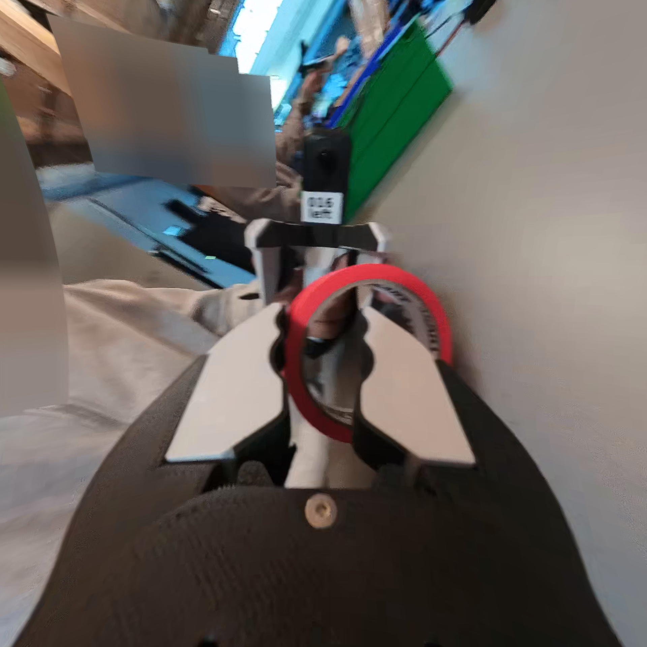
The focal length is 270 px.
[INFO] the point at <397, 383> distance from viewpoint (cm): 8.4
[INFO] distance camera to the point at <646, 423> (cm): 9.0
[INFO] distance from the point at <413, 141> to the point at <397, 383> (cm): 48.5
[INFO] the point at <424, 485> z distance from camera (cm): 6.4
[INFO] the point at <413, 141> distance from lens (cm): 43.6
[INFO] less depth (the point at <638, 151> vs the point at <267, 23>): point at <638, 151>
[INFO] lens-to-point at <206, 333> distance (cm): 40.9
